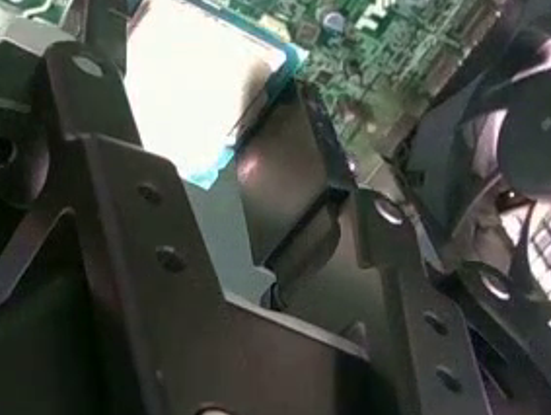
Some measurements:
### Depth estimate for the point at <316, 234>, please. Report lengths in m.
It's 0.131m away.

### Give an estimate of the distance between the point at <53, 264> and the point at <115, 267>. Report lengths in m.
My estimate is 0.017m.

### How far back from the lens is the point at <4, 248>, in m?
I'd say 0.106m.

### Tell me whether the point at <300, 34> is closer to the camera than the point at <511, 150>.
no

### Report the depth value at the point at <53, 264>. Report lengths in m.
Close to 0.088m.

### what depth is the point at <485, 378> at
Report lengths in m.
The camera is 0.121m from the point at <485, 378>.

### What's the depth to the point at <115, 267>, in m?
0.075m from the camera.

